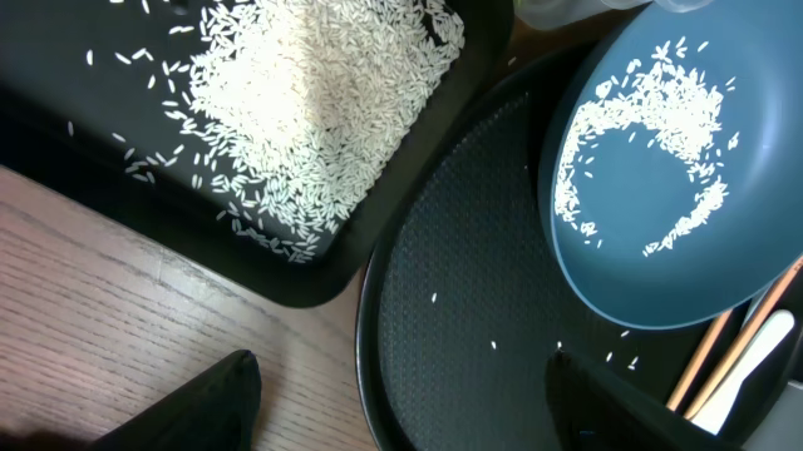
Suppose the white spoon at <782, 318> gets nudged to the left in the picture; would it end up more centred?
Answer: yes
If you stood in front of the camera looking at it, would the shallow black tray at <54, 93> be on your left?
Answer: no
